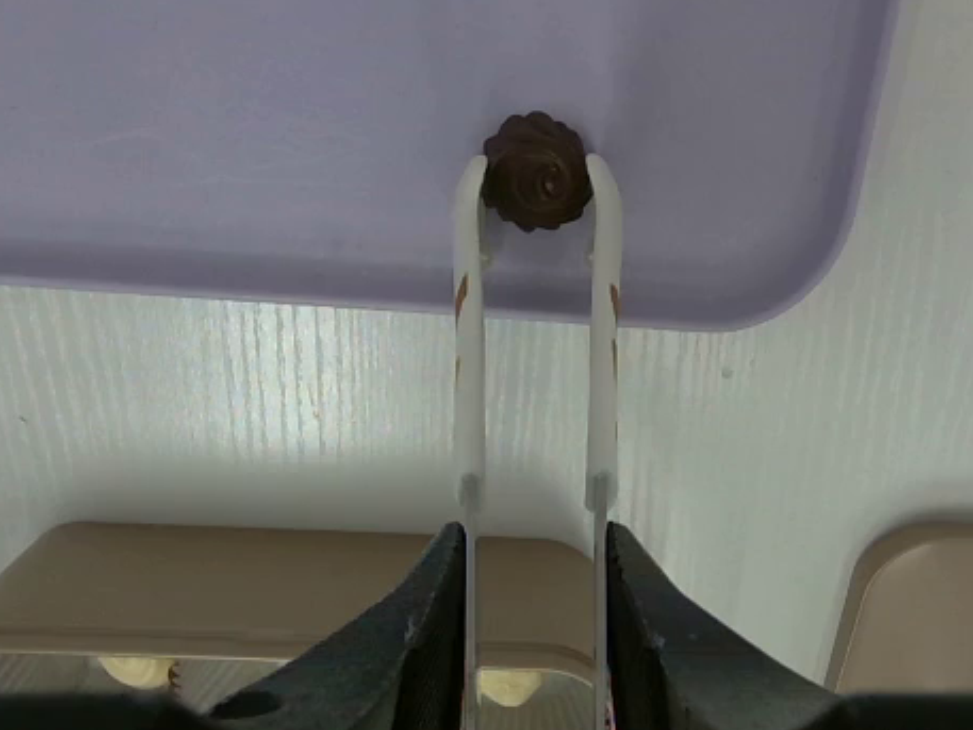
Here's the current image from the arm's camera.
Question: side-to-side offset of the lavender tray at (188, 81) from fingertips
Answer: Best guess: 86 mm left.

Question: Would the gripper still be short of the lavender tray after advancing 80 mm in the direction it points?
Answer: yes

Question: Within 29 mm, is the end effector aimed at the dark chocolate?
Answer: yes

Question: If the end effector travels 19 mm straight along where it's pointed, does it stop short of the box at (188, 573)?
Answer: yes

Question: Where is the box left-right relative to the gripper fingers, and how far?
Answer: Roughly 98 mm left for the box.

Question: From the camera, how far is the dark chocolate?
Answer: The dark chocolate sits about 201 mm away.

